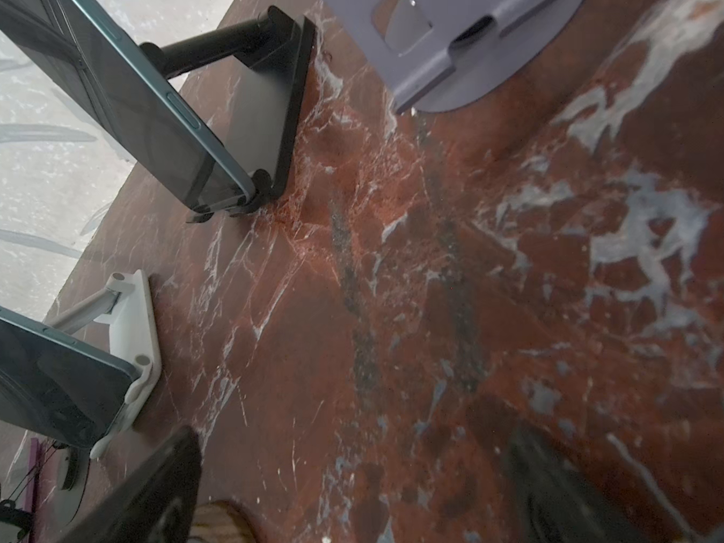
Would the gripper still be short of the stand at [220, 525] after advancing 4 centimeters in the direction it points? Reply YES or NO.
NO

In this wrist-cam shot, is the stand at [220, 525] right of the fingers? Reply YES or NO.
NO

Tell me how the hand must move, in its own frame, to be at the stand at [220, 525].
left: 5.5 centimeters / down: 9.2 centimeters / forward: 2.9 centimeters

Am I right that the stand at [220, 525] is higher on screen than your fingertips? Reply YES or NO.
NO

